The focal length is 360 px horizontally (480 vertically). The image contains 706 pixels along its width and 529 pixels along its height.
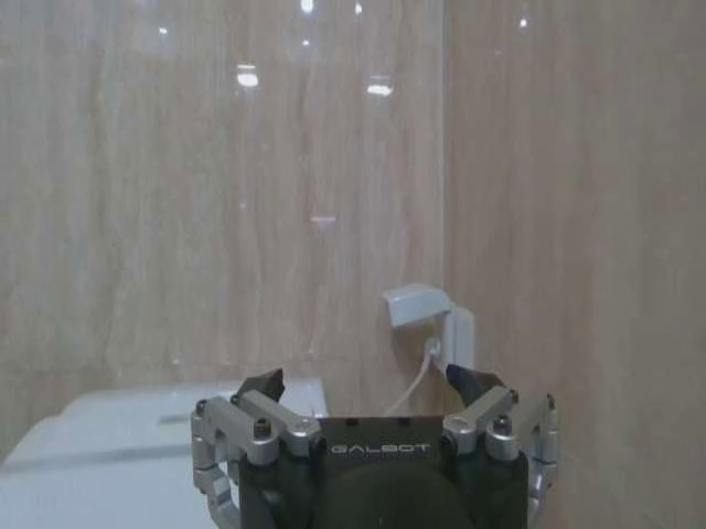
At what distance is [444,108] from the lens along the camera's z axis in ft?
2.562

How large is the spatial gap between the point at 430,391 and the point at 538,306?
31.0cm

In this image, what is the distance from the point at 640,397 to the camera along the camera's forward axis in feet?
1.160

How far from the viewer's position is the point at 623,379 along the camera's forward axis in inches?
14.52

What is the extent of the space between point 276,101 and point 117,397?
50.0 cm

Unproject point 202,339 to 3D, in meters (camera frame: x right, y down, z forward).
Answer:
(-0.302, 0.103, 0.699)

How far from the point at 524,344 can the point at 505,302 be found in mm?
61

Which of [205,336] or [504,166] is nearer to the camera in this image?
[504,166]

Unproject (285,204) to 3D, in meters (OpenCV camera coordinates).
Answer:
(-0.145, -0.101, 0.730)

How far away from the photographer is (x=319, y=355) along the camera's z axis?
724mm

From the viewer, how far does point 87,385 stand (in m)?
0.667

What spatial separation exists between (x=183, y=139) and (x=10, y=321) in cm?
40.2

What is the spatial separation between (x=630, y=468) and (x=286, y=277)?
575 mm

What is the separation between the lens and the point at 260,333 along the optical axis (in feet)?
2.337

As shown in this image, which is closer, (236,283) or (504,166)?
(504,166)

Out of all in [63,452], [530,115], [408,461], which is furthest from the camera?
[530,115]

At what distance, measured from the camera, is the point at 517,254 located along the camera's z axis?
0.539m

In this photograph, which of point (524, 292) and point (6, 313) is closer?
point (524, 292)

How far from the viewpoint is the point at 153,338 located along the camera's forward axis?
0.688 metres

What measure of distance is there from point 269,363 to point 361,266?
237 mm

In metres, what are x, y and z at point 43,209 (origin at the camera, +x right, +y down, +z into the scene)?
(-0.594, -0.086, 0.670)

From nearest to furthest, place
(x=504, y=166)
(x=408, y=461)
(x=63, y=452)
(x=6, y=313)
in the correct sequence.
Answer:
1. (x=408, y=461)
2. (x=63, y=452)
3. (x=504, y=166)
4. (x=6, y=313)

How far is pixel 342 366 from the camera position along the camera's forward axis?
0.728 metres
